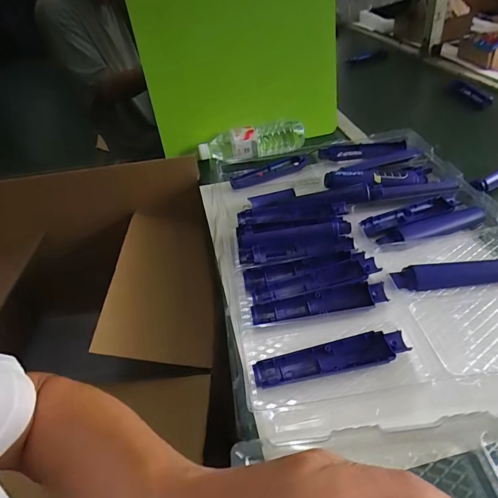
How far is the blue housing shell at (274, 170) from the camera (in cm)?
74.3
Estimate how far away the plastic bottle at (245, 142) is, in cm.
81.0
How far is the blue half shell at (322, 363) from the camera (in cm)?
40.6
